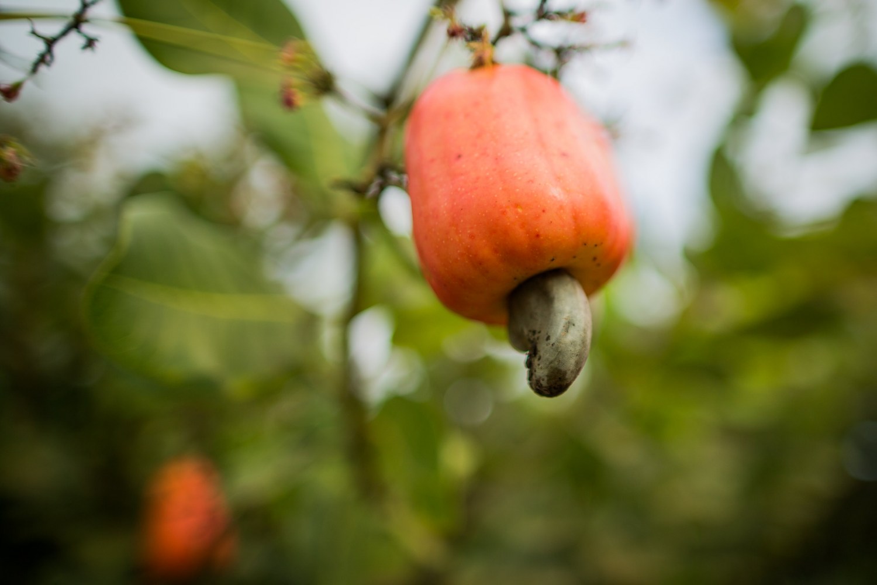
> From the blurred green leaf at (189, 300), how far is the grey cashew nut shell at (551, 330)? (Unit: cm) Roughly is fine.
17 centimetres.
> Calculate the distance from the red cashew fruit at (513, 199) to the spot at pixel (24, 373). (Unit: cm) Roughly is fine.
34 centimetres.
> Okay, the blurred green leaf at (189, 300) versus the grey cashew nut shell at (551, 330): which one's closer to the camera?
The grey cashew nut shell.
